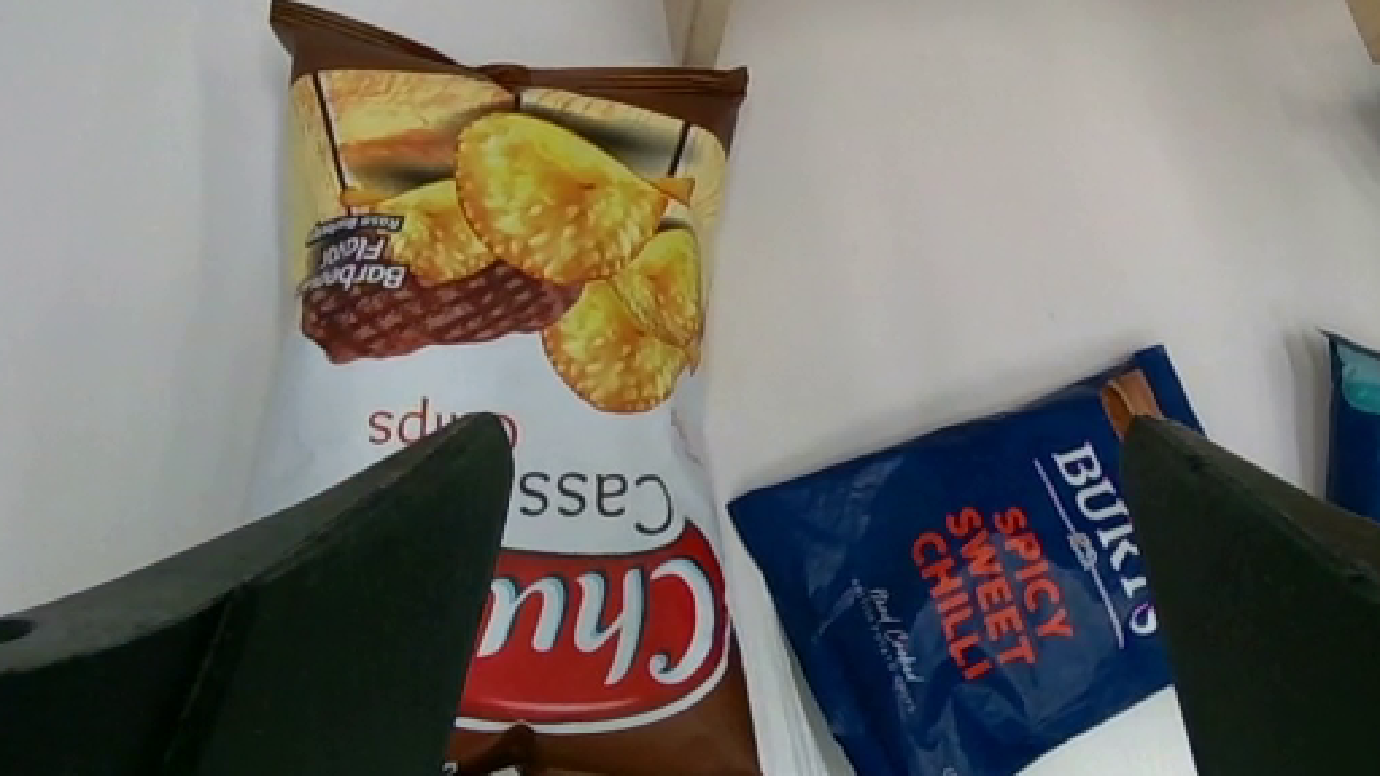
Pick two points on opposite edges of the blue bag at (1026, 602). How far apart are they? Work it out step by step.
True size ≈ 12.0 cm
Edge pixels: (946, 429), (1084, 727)
Apparent size = sqrt((1084 - 946)^2 + (727 - 429)^2) = 328 px
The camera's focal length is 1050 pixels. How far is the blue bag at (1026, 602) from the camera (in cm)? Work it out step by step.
Depth = focal length * true size / apparent size = 1050 * 12.0 / 328 = 38.4 cm
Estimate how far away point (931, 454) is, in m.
0.406
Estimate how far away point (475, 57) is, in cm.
44.4
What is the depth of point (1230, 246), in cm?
50.3
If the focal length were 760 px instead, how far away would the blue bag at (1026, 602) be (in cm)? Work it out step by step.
Depth = focal length * true size / apparent size = 760 * 12.0 / 328 = 27.8 cm
